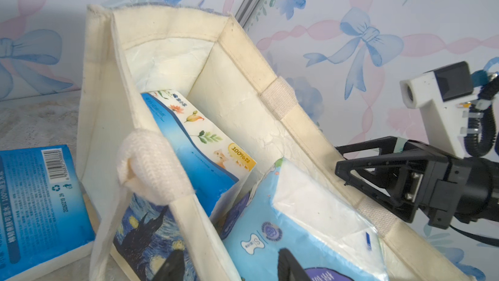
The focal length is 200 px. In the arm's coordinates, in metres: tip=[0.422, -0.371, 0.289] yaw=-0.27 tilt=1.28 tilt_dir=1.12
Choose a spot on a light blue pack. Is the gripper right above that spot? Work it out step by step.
Light blue pack: pixel (289, 214)
Where the gripper would land: (225, 259)
Error right in the picture ≈ 0.047 m
Error up in the picture ≈ 0.031 m
Picture right, in the arm's axes = (cos(yaw), sin(yaw)) = (cos(-0.27), sin(-0.27)) = (0.964, -0.267)
Picture up, in the arm's axes = (-sin(yaw), cos(yaw)) = (0.267, 0.964)
Move = error right · picture right + error up · picture up = 0.047 · (0.964, -0.267) + 0.031 · (0.267, 0.964) = (0.054, 0.017) m
Goal = tip + move = (0.422, -0.371) + (0.054, 0.017) = (0.476, -0.354) m
Length of the move = √(0.054² + 0.017²) = 0.057 m
Lined up (within 0.02 m)? 0.057 ≥ 0.02, so no
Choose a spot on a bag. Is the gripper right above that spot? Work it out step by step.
Bag: pixel (152, 47)
Where the gripper would land: (225, 259)
Error right in the picture ≈ -0.073 m
Error up in the picture ≈ 0.140 m
Picture right, in the arm's axes = (cos(yaw), sin(yaw)) = (cos(-0.27), sin(-0.27)) = (0.964, -0.267)
Picture up, in the arm's axes = (-sin(yaw), cos(yaw)) = (0.267, 0.964)
Move = error right · picture right + error up · picture up = -0.073 · (0.964, -0.267) + 0.140 · (0.267, 0.964) = (-0.033, 0.154) m
Goal = tip + move = (0.422, -0.371) + (-0.033, 0.154) = (0.389, -0.217) m
Length of the move = √((-0.033)² + 0.154²) = 0.157 m
Lined up (within 0.02 m)? 0.157 ≥ 0.02, so no
